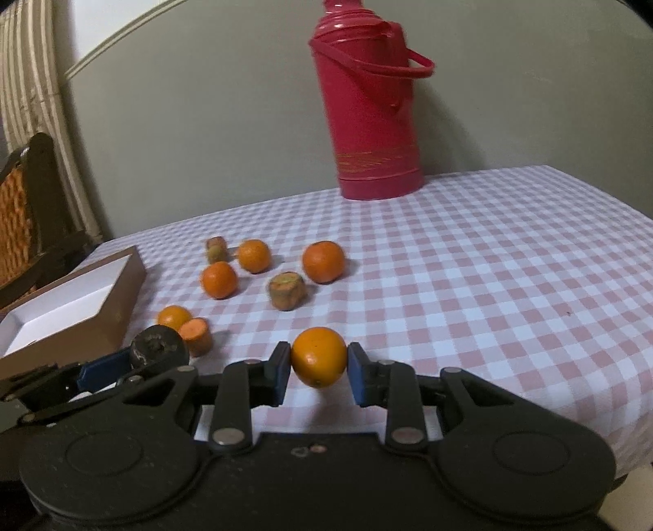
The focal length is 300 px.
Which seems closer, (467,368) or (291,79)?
(467,368)

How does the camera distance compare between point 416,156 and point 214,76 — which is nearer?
point 416,156

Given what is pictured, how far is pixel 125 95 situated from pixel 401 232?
0.72 m

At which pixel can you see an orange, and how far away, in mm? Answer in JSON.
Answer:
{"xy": [319, 356], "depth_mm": 132}

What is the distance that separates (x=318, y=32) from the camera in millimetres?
363

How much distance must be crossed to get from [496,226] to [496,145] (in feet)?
1.10

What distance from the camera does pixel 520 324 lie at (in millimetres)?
175

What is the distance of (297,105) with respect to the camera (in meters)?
0.54

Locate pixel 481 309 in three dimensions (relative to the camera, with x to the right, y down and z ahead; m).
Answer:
(0.118, 0.025, 0.200)

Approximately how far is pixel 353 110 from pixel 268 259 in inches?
10.51

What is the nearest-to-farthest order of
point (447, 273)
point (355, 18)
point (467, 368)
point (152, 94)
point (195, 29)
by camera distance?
point (467, 368) → point (447, 273) → point (355, 18) → point (195, 29) → point (152, 94)

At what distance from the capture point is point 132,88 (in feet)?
1.73

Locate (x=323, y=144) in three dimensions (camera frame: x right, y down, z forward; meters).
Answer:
(0.007, -0.263, 0.573)

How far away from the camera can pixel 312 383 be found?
0.434 feet

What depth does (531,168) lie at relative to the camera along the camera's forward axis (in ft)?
1.60

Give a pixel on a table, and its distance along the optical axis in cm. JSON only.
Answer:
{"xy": [510, 262], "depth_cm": 24.1}

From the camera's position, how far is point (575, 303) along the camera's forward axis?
0.561ft

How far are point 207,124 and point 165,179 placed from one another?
17.5cm

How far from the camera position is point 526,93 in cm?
44.2
